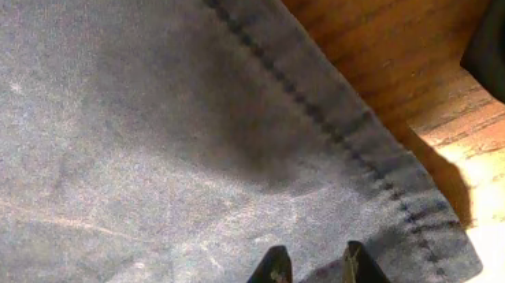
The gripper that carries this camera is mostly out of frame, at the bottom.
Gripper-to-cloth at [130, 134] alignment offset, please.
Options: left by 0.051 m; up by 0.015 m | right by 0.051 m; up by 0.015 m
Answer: left by 0.051 m; up by 0.015 m
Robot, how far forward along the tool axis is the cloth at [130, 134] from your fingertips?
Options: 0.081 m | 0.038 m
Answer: 0.038 m
